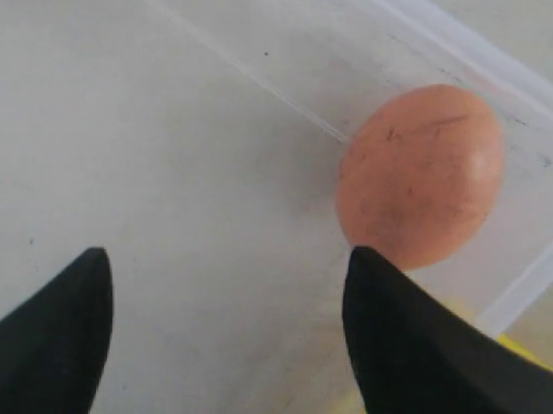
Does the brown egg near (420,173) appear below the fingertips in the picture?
No.
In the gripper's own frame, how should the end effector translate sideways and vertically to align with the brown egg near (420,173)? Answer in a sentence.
Go 51 millimetres right and 20 millimetres up.
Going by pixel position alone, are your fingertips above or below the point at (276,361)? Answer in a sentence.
The fingertips appear above the point at (276,361) in the shot.
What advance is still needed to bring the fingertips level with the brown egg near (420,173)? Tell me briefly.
Close to 19 millimetres.
